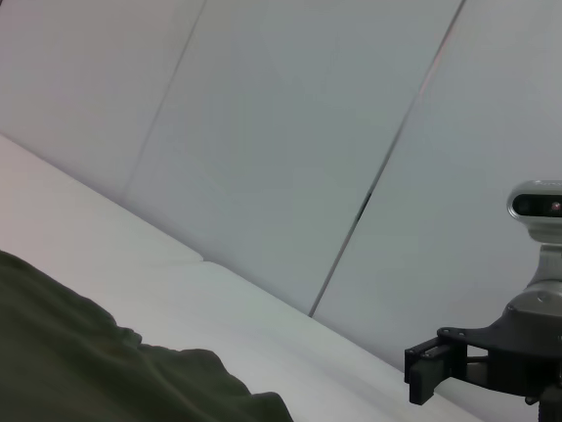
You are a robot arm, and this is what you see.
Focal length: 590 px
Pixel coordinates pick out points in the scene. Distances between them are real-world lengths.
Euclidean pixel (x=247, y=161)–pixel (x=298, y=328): 276 mm
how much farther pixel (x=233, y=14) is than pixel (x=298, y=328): 132 mm
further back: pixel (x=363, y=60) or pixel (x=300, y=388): pixel (x=363, y=60)
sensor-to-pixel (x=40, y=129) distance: 1060 mm
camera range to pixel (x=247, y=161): 921 mm
